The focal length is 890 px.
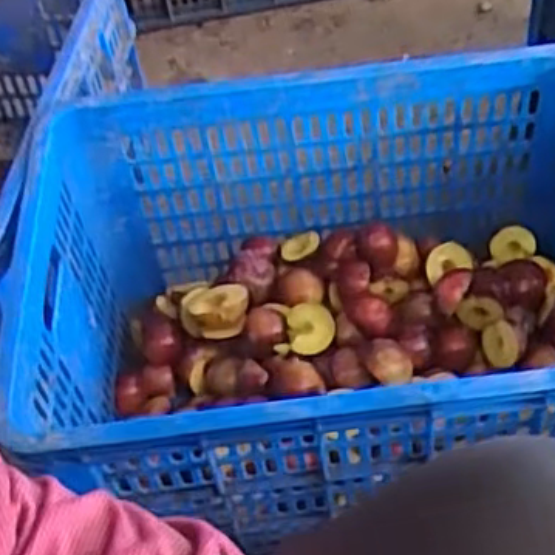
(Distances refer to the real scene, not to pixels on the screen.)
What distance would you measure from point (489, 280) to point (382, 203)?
0.464 ft

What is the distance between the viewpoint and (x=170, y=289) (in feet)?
3.368

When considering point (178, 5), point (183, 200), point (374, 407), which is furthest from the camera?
point (178, 5)

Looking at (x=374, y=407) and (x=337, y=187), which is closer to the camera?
(x=374, y=407)

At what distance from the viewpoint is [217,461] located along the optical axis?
67.8 centimetres

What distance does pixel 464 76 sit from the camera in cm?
80.2

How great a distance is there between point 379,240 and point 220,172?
17.9 cm

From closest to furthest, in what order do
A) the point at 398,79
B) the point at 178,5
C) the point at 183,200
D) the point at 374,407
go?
1. the point at 374,407
2. the point at 398,79
3. the point at 183,200
4. the point at 178,5

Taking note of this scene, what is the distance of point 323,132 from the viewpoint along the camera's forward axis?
2.856 ft

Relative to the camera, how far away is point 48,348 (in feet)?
2.402

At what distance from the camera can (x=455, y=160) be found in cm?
89.4

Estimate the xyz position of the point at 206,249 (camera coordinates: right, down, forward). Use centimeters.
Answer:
(-7.8, -3.1, 100.1)

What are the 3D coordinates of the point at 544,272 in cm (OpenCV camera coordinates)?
(27.5, -0.5, 90.3)

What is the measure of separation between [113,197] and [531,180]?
42.7 cm

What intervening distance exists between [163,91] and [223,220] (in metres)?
0.185

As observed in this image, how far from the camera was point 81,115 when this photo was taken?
0.834 metres

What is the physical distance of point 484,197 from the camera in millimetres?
924

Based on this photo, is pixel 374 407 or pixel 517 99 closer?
pixel 374 407

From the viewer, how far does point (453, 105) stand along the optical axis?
836 millimetres

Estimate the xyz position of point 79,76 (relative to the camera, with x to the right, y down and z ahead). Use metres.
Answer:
(-0.202, -0.207, 0.938)

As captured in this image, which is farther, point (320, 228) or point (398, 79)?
point (320, 228)

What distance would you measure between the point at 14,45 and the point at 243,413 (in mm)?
718

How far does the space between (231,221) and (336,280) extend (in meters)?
0.130
